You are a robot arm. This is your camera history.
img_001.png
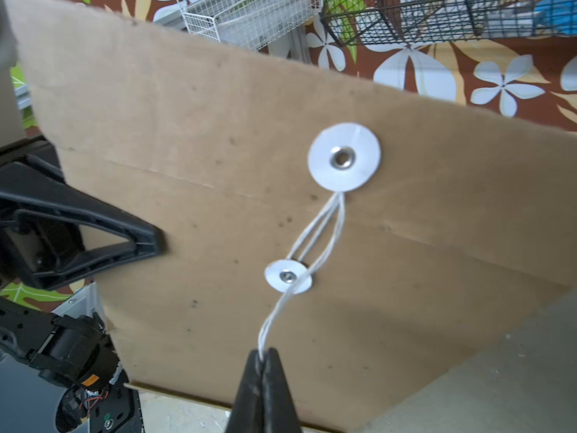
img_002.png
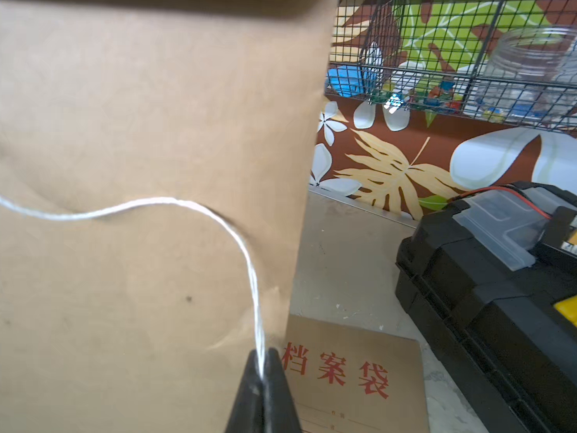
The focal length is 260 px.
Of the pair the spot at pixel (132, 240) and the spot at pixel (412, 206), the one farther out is the spot at pixel (412, 206).
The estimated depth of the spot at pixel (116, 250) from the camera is 8.7 cm.
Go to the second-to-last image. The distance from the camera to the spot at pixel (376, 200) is 9.4 cm.
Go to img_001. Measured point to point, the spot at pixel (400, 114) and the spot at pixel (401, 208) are 3.0 cm apart.
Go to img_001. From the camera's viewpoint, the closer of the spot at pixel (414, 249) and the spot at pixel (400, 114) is the spot at pixel (400, 114).
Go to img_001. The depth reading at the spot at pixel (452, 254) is 10.1 cm.
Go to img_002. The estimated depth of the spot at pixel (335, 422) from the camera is 35.5 cm.
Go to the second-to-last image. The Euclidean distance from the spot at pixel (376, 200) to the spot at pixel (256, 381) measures 6.6 cm.
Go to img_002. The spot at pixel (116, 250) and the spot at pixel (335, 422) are 38.1 cm apart.
